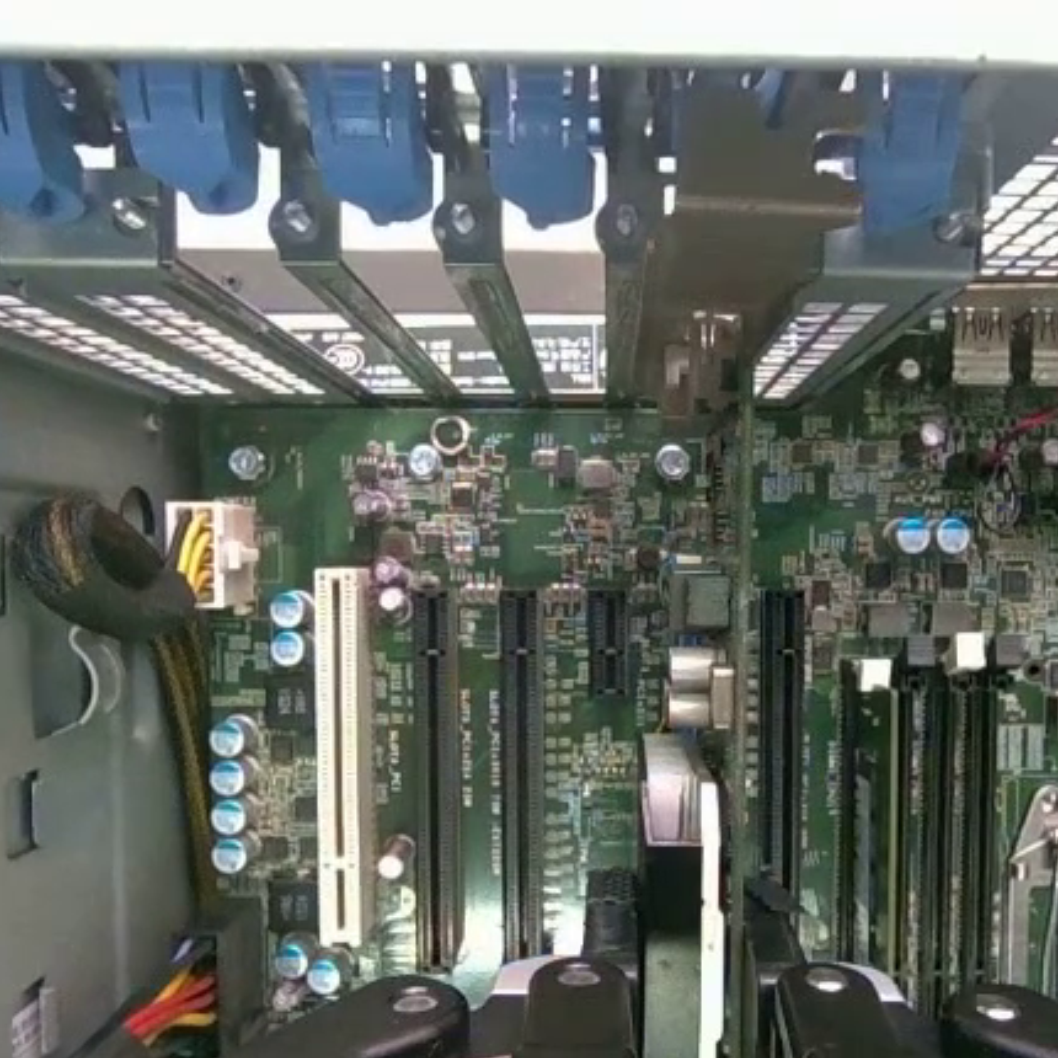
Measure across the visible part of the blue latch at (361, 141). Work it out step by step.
True span ≈ 1.2 cm
Edges: (319, 150), (422, 130)
Span in pixels = √((422 - 319)² + (150 - 130)²) = 105 px
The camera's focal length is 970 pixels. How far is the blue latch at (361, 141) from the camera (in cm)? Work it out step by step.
Distance from the camera = focal length × true span / span in pixels = 970 × 1.2 / 105 = 11.1 cm
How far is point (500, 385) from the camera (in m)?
0.211
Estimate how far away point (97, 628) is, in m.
0.172
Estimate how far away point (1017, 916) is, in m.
0.236
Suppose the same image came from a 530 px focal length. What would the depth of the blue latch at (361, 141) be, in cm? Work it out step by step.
Distance from the camera = focal length × true span / span in pixels = 530 × 1.2 / 105 = 6.1 cm
